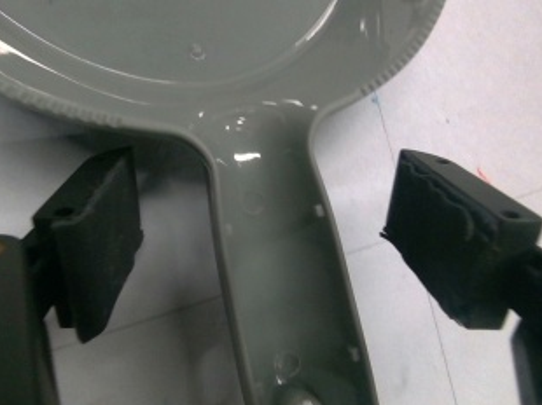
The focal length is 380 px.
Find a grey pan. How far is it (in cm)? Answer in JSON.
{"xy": [224, 74], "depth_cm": 11.5}
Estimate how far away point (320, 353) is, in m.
0.092
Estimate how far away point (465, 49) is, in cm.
15.0
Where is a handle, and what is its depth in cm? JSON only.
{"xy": [301, 353], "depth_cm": 8.8}
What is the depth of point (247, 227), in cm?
9.4
